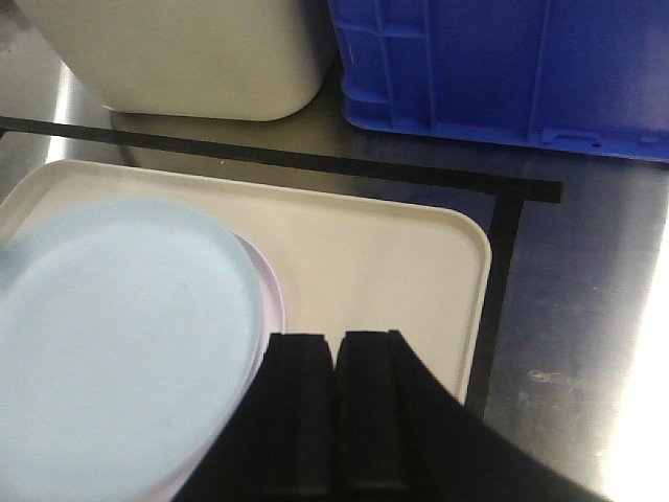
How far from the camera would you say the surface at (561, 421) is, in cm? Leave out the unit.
24.8
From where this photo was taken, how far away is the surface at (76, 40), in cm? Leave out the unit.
40.4
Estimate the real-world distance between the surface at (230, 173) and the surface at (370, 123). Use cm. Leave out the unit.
11.4
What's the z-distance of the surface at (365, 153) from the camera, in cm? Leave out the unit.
38.2
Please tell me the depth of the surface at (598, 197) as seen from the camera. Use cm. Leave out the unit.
31.6
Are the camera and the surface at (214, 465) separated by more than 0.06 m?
Yes.
